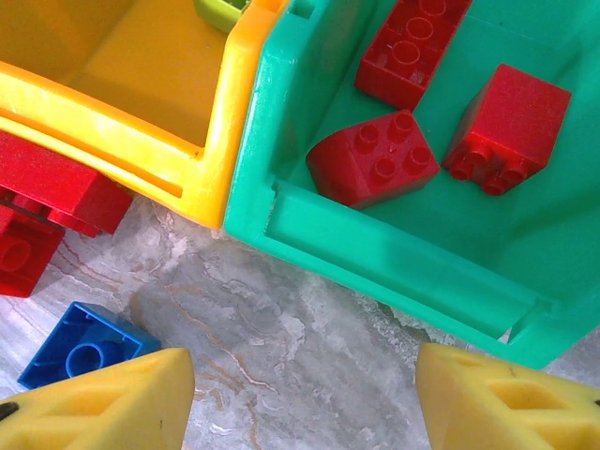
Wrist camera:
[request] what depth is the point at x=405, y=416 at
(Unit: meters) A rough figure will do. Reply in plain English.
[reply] Looking through the camera, the point at x=405, y=416 is about 0.14 m away.
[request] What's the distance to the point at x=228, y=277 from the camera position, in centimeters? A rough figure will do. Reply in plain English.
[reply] Along the camera's viewing axis, the point at x=228, y=277 is 16 cm out.
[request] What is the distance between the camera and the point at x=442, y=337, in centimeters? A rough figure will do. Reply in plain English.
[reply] The camera is separated from the point at x=442, y=337 by 15 cm.
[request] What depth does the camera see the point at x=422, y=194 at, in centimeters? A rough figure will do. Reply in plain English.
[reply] The estimated depth of the point at x=422, y=194 from the camera is 17 cm.
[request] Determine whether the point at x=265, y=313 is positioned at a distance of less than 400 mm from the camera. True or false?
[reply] true
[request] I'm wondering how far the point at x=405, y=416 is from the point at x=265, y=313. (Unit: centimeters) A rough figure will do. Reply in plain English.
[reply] A straight line from the point at x=265, y=313 to the point at x=405, y=416 would be 7 cm long.
